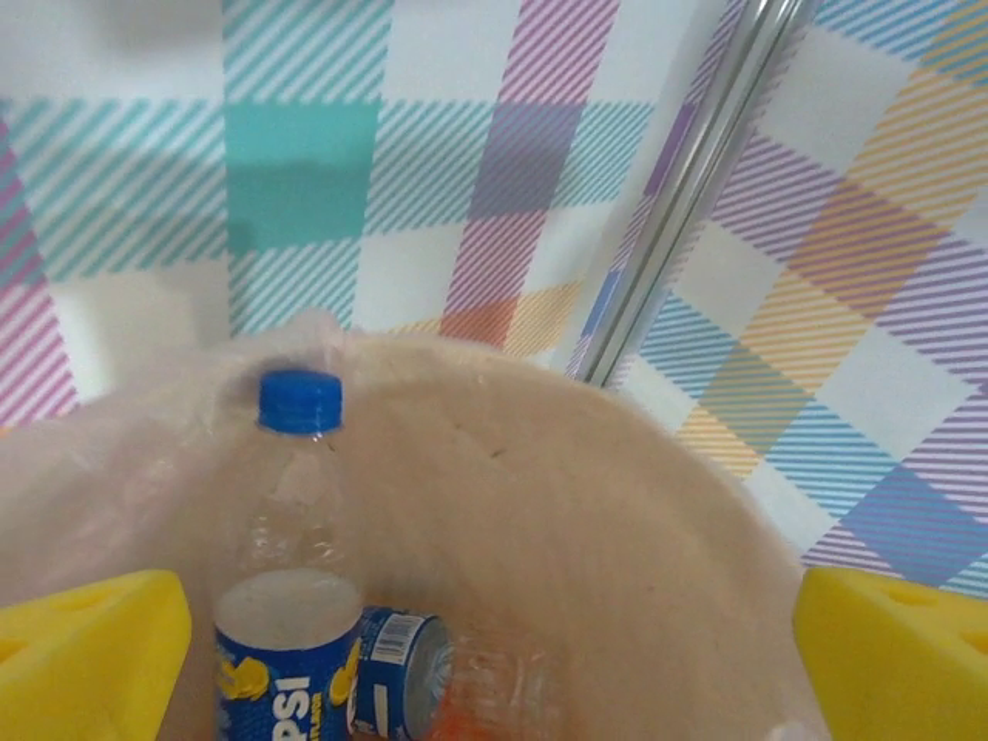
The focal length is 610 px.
Q: distance from fingertips to the blue-capped Pepsi bottle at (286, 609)?
A) 16.4 centimetres B) 7.5 centimetres
A: A
